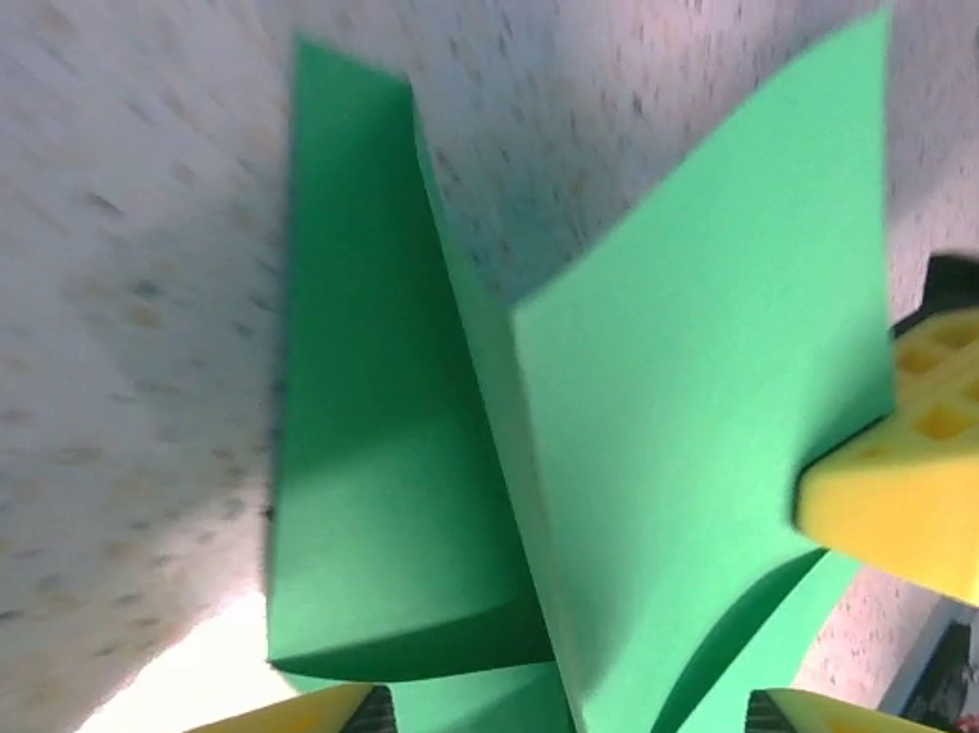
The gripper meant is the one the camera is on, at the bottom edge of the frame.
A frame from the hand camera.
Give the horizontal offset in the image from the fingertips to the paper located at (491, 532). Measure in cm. left 1.5 centimetres
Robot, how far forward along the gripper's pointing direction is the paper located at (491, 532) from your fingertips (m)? 0.049 metres
